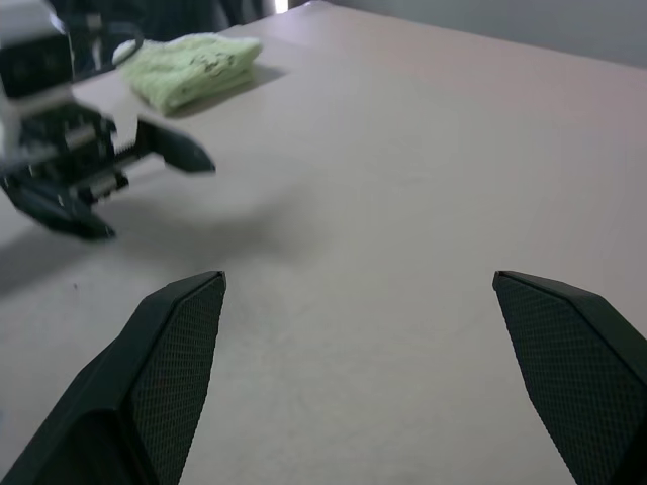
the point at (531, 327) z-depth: 8.6 centimetres
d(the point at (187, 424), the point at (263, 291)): 20.0 centimetres
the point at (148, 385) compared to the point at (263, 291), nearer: The point at (148, 385)
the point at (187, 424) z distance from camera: 7.4 centimetres
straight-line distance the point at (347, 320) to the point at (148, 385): 20.0 centimetres
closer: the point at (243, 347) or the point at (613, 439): The point at (613, 439)
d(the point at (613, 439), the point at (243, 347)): 20.8 centimetres
